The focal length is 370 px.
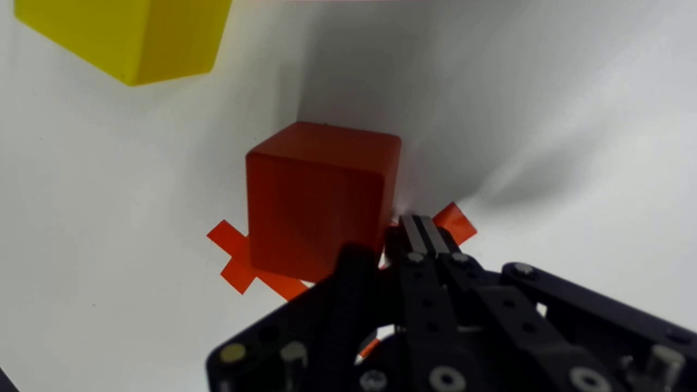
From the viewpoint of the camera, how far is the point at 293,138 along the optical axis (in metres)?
0.15

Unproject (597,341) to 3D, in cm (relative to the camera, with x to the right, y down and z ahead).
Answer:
(6.7, 3.9, 9.9)

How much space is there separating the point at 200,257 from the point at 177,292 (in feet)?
0.13

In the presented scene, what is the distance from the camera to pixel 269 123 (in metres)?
0.18

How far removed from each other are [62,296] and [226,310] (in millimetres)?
144

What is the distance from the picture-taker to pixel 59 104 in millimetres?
207

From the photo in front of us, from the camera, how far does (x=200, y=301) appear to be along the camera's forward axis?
24.2 centimetres

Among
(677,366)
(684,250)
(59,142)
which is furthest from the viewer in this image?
(59,142)

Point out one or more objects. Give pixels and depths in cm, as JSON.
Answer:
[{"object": "red cube", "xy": [316, 213], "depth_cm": 12.9}, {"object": "yellow cube", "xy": [163, 41], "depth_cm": 13.2}]

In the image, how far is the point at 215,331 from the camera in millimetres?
250

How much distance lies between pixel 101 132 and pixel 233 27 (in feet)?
0.34

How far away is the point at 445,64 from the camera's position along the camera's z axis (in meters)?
0.15

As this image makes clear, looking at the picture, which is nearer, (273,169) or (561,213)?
(273,169)

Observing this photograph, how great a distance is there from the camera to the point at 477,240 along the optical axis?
0.567ft

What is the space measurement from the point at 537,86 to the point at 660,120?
0.04m

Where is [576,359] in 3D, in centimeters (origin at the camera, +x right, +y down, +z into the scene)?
(4.6, 3.2, 7.3)

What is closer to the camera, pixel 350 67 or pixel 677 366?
pixel 677 366

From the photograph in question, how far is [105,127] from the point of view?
0.672 feet
